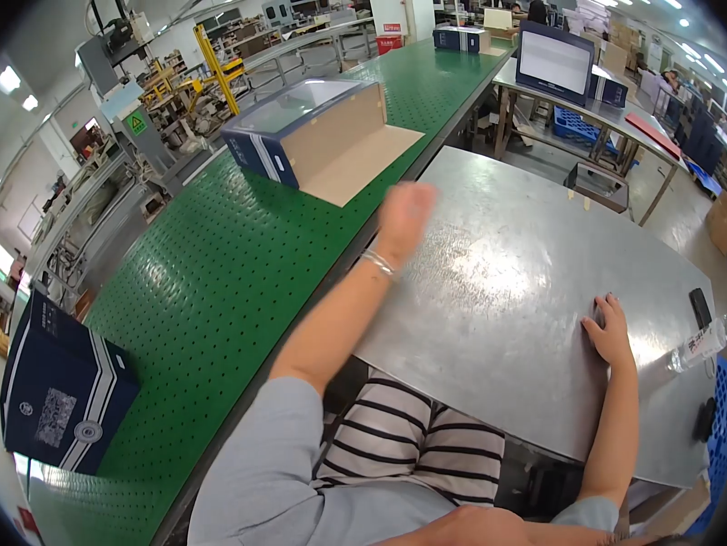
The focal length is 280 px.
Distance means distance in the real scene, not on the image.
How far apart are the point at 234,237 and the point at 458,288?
0.54 m

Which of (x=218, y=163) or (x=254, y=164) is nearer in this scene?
(x=254, y=164)

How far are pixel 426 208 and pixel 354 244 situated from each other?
0.21m

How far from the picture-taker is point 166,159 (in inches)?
58.12

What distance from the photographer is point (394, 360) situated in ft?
1.44

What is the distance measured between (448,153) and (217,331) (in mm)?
734

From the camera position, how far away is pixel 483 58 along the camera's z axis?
1.45 metres

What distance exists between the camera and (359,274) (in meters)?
0.39

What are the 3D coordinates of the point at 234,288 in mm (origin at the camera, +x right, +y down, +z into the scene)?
(-282, 33, 565)

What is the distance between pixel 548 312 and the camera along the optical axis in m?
0.43

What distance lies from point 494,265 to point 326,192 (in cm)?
42.9

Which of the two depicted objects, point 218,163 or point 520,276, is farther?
point 218,163

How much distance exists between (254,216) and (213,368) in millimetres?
399

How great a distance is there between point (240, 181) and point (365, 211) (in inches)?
18.51

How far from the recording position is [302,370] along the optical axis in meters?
0.38

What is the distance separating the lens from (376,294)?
396 millimetres

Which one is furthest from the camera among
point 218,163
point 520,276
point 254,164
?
point 218,163

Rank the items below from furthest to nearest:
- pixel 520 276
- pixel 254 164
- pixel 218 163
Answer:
1. pixel 218 163
2. pixel 254 164
3. pixel 520 276

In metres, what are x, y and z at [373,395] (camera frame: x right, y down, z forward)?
(0.019, 0.236, 0.501)

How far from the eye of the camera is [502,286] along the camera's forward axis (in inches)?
18.59

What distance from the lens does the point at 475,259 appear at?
51.3 centimetres

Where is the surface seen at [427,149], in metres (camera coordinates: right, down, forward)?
(0.181, -0.350, 0.724)
